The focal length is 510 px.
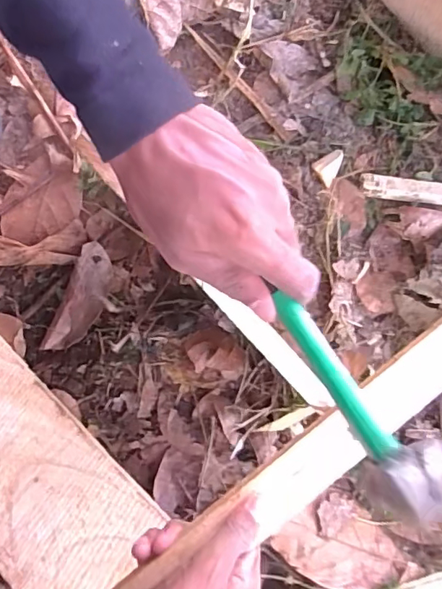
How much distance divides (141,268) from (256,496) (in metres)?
0.225

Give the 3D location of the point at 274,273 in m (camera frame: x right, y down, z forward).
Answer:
(0.026, -0.011, 0.255)

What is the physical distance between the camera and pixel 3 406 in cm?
46.6

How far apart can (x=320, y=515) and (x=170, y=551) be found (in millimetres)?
165

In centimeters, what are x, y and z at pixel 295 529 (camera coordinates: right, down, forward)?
(6.4, 20.0, 48.6)

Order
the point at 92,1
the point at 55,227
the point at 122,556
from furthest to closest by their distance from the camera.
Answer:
the point at 55,227, the point at 122,556, the point at 92,1

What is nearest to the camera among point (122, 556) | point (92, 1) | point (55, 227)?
point (92, 1)

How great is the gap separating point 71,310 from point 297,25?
0.364 m

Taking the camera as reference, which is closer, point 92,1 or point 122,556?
point 92,1

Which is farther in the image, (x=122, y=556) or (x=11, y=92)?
(x=11, y=92)

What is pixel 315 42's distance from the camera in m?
0.500

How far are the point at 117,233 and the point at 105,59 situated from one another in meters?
0.267

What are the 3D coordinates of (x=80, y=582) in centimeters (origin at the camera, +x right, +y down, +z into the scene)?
(-11.3, 22.7, 44.5)

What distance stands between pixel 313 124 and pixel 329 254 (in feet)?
0.440

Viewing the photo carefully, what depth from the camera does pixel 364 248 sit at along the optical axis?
1.682 ft

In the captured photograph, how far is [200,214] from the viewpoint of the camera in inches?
9.62

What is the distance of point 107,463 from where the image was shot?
0.460 metres

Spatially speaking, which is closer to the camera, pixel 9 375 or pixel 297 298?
pixel 297 298

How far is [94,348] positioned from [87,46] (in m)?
0.319

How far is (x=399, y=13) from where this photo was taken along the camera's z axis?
491 mm

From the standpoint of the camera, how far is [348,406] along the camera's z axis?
0.893 ft

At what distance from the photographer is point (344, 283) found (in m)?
0.506

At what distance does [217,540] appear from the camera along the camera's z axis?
0.358 metres
